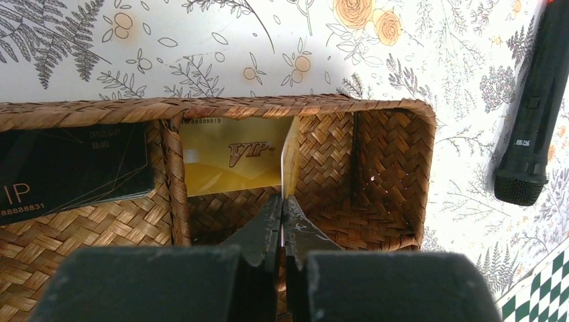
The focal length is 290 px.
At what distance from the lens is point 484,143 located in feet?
1.107

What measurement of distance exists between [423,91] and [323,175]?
0.132m

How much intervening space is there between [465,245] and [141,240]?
0.378 metres

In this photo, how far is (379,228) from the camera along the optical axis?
20.8cm

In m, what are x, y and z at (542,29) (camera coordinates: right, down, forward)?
(0.293, -0.154, 0.326)

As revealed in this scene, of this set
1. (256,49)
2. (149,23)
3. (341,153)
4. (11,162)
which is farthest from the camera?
(341,153)

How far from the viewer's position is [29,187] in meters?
0.149

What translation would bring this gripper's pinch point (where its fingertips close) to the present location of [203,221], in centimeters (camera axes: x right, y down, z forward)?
(-5.6, 2.2, 5.5)

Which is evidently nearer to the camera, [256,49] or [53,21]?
[53,21]

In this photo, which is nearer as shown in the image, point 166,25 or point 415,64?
point 166,25

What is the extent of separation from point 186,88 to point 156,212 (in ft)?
0.272

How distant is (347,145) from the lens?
9.64 inches

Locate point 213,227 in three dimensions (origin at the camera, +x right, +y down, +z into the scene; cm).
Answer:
(-5.2, 4.5, 20.8)

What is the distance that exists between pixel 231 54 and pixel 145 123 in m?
0.070

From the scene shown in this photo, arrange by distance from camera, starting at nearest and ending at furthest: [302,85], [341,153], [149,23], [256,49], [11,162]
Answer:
[11,162] → [149,23] → [256,49] → [302,85] → [341,153]

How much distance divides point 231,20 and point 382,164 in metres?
0.146

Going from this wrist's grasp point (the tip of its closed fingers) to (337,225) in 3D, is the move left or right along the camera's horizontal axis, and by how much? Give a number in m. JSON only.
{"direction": "right", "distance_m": 0.041}

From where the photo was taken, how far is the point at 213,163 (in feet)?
0.597

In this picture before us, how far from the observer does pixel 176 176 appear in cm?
11.7

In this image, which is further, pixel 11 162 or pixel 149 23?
pixel 149 23

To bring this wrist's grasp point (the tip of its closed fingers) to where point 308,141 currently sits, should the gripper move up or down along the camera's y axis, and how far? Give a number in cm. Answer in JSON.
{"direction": "up", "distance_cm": 3.6}

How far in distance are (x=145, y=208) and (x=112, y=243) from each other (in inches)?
1.17

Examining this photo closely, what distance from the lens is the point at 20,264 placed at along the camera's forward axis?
6.42 inches

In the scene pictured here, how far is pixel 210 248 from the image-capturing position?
1.36 inches

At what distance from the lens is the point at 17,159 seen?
14.4cm

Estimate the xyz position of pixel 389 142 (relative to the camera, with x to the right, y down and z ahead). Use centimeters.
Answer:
(7.5, -1.6, 20.7)

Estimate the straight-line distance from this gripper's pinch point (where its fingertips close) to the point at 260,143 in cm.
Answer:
5.6
